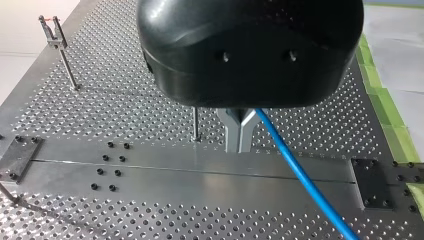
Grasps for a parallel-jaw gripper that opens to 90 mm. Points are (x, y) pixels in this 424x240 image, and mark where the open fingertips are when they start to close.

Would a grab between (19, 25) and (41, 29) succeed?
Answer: No

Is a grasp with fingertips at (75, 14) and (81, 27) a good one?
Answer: No

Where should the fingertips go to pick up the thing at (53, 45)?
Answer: [[41, 29], [64, 32]]

